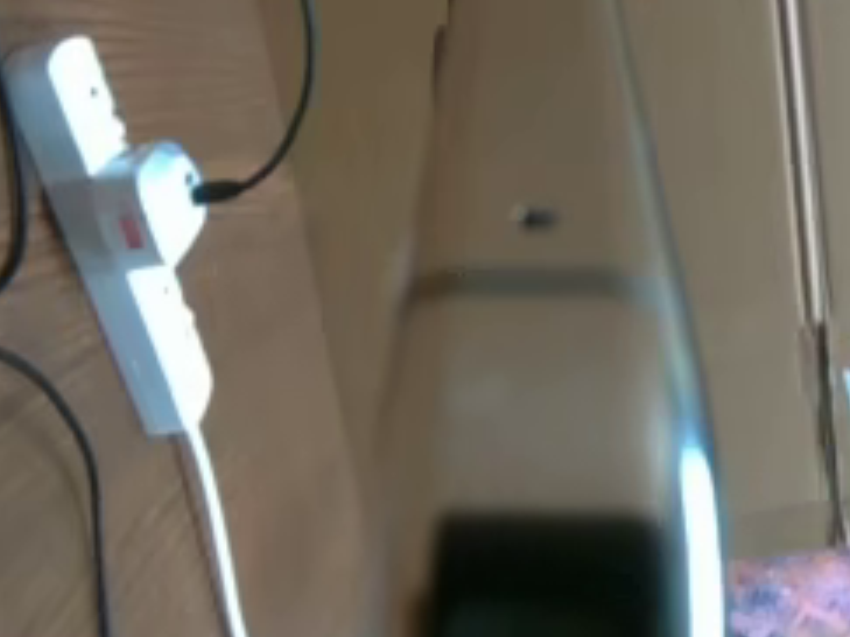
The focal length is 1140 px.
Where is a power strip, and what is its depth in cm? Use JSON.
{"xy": [120, 190], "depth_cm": 52.4}
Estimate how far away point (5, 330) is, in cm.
48.3
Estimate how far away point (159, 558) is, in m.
0.602
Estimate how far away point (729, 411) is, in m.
1.054
